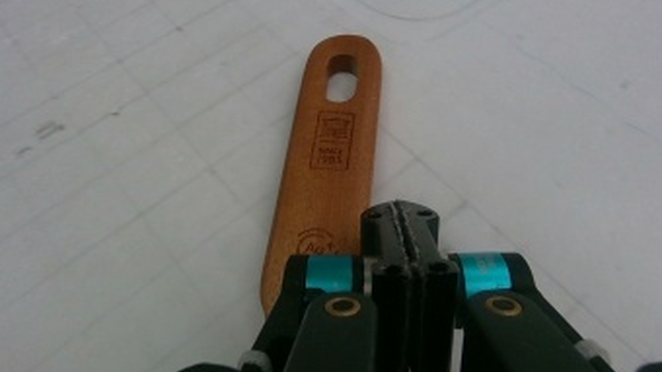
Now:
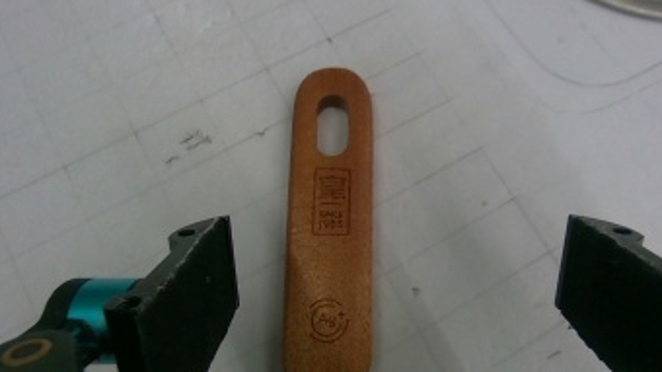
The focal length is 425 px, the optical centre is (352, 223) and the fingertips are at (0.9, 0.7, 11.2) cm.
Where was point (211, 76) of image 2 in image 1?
[65, 76]
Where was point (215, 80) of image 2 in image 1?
[69, 79]
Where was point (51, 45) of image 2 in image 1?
out of view
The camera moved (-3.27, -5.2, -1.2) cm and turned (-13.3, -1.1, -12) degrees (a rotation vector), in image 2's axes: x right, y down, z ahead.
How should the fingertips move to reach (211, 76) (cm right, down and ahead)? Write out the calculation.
Match in image 1: (65, 76)
Lens distortion: small
Corrected for the turn = (65, 76) rotated by (13.3, 1.1, 12) degrees = (91, -109)
Disparity in y = -109 − 76 = -185 px
Pixels from centre = -109 − 223 = -332 px
Depth = (focal length × move down − pixels from centre × move ahead) / disparity = (425 × (-5.2) − (-332) × (-1.2)) / (-185) = (-2210 − 398.4) / (-185) = -2608.4 / (-185) = 14.1 cm
Right of the camera = (x − centre x) × depth / focal length = (211 − 352) × 14.1 / 425 = -4.7 cm
Down from the camera = (y − centre y) × depth / focal length = (76 − 223) × 14.1 / 425 = -4.9 cm
From the fingertips = (right, down, depth) − fingertips = (-4.7, -4.9, 14.1) − (0.9, 0.7, 11.2) = (-5.6, -5.6, 2.9) cm
Between the fingers? no
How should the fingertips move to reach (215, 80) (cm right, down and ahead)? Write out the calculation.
Match in image 1: (69, 79)
Lens distortion: small
Corrected for the turn = (69, 79) rotated by (13.3, 1.1, 12) degrees = (95, -105)
Disparity in y = -105 − 80 = -185 px
Pixels from centre = -105 − 223 = -328 px
Depth = (focal length × move down − pixels from centre × move ahead) / disparity = (425 × (-5.2) − (-328) × (-1.2)) / (-185) = (-2210 − 393.6) / (-185) = -2603.6 / (-185) = 14.1 cm
Right of the camera = (x − centre x) × depth / focal length = (215 − 352) × 14.1 / 425 = -4.5 cm
Down from the camera = (y − centre y) × depth / focal length = (80 − 223) × 14.1 / 425 = -4.7 cm
From the fingertips = (right, down, depth) − fingertips = (-4.5, -4.7, 14.1) − (0.9, 0.7, 11.2) = (-5.4, -5.4, 2.9) cm
Between the fingers? no
